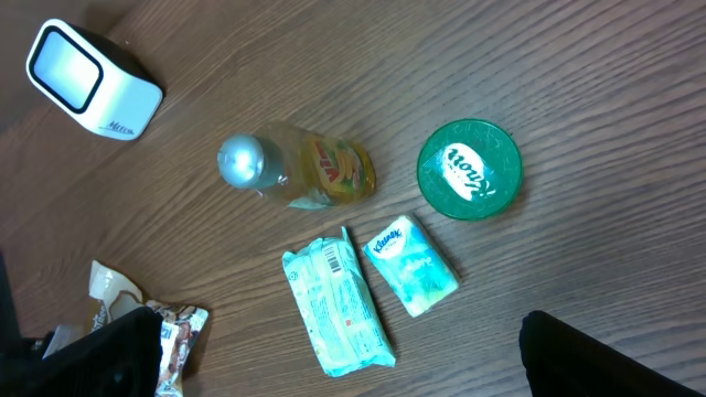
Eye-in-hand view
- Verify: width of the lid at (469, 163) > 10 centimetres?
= No.
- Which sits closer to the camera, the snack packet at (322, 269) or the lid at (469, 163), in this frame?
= lid
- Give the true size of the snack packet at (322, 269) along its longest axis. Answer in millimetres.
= 122
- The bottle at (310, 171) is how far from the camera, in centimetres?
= 23.4
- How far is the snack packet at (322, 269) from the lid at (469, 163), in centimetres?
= 17.5
